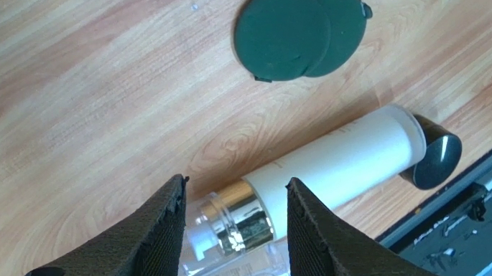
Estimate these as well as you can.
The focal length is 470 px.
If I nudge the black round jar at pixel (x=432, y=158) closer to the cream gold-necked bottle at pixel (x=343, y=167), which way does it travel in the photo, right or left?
Left
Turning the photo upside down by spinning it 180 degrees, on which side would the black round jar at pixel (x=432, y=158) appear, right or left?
Left
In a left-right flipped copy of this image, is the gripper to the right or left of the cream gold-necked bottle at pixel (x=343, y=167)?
Right
